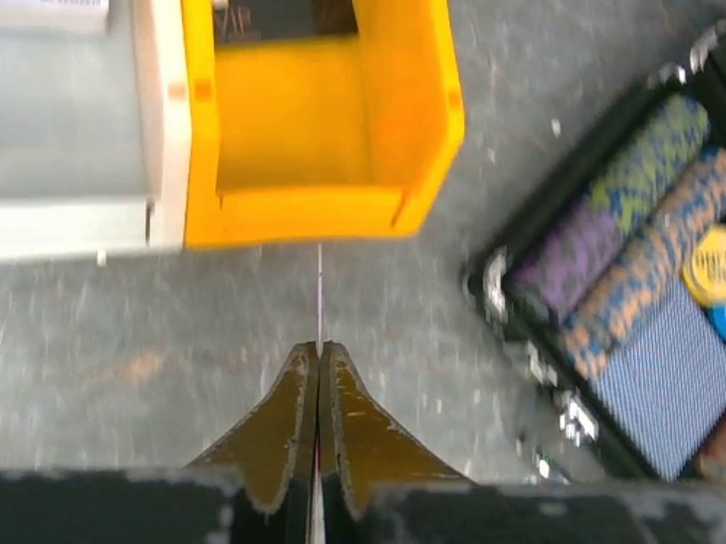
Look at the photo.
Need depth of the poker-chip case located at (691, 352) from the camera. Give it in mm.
It's roughly 413 mm from the lens.
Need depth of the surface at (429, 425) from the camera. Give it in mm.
It's roughly 361 mm from the lens.
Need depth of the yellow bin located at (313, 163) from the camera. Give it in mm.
It's roughly 333 mm from the lens.
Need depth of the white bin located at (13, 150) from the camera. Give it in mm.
It's roughly 276 mm from the lens.
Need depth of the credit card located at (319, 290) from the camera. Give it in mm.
It's roughly 334 mm from the lens.
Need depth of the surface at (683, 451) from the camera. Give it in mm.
It's roughly 405 mm from the lens.
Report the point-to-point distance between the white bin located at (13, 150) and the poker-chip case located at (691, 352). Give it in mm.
About 407 mm.
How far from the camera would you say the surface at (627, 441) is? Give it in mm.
I'd say 372 mm.
